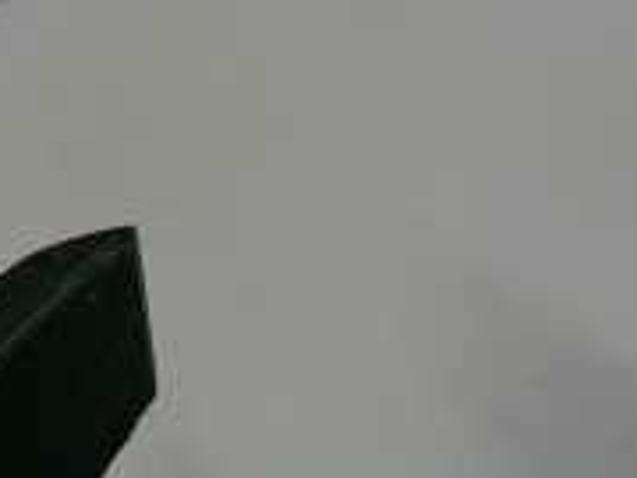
### Tell me how far into the scene point column 486, row 214 sits, measured from the camera. I need it in cm.
I'd estimate 17.5 cm.

### which one is more distant point column 415, row 476 or point column 146, row 196
I think point column 146, row 196.

### Say the depth of point column 553, row 267. I need it in cm.
Close to 16.0 cm.

### depth from camera for point column 362, row 419
I need it in cm.
Roughly 15.7 cm.

### Tell which is farther away: point column 401, row 334 or point column 539, row 37.
Point column 539, row 37, I'd say.

